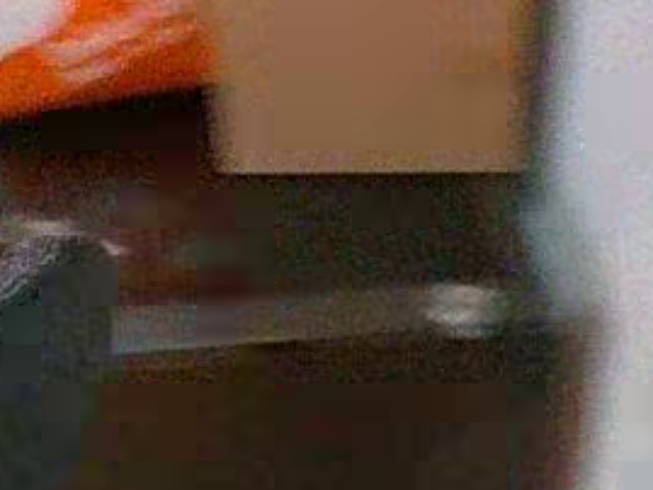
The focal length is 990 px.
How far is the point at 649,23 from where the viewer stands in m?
0.389

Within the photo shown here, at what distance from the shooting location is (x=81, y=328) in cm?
9.5

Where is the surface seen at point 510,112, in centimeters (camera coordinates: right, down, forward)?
(10.2, -7.3, 53.6)

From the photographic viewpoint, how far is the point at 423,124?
547mm

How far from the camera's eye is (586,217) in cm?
50.5

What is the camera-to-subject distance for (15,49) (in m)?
0.603

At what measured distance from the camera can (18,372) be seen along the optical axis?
81mm

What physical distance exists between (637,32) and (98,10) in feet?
1.098

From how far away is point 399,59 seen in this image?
0.521 m

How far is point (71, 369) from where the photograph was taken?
0.092 m

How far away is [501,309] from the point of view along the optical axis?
0.490m

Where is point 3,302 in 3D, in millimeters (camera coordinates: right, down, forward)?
(-26, 5, 81)

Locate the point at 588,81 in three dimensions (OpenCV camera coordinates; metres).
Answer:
(0.129, -0.081, 0.476)

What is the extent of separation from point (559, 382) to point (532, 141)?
0.451 feet
